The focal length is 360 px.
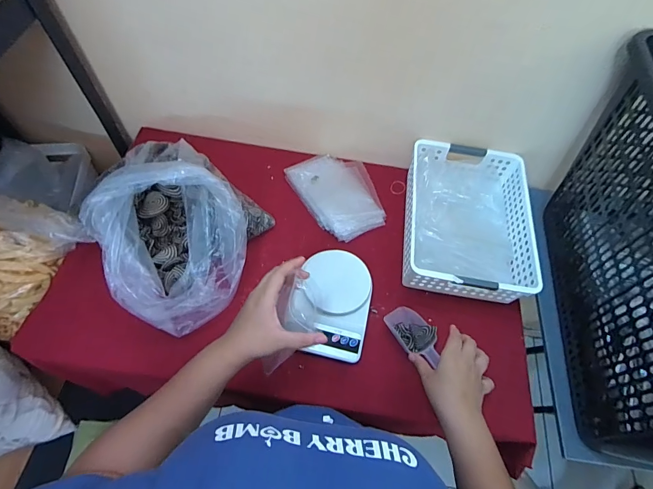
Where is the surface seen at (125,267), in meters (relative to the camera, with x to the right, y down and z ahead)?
(-0.294, 0.034, 0.517)

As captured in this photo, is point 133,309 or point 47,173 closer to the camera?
point 133,309

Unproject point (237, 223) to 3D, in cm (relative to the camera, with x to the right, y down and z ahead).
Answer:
(-14.5, -3.3, 57.8)

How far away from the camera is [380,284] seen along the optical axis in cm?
64.0

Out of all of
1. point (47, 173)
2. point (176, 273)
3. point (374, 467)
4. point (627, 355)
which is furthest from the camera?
point (47, 173)

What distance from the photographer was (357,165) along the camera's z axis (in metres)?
0.755

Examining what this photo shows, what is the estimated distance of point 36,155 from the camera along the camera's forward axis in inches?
30.95

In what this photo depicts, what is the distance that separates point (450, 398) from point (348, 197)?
40.1 centimetres

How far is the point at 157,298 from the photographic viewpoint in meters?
0.521

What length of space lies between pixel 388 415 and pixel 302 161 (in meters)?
0.509

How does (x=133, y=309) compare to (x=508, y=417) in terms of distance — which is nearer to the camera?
(x=133, y=309)

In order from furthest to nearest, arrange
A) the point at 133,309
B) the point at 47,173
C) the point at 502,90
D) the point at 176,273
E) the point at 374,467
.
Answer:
1. the point at 47,173
2. the point at 502,90
3. the point at 176,273
4. the point at 133,309
5. the point at 374,467

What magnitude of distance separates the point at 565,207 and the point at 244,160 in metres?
0.602

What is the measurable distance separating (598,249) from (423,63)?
0.416m

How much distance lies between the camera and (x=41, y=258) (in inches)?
22.67

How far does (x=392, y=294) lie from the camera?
63.1 centimetres

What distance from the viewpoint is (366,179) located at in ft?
2.416

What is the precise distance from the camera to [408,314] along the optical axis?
60.1 cm

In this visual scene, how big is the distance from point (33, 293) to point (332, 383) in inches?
20.52

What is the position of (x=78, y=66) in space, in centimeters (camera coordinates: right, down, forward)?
(-43.3, -30.9, 63.0)

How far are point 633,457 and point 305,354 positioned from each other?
44.6 cm

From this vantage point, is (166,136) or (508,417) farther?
(166,136)

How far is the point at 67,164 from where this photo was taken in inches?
31.71
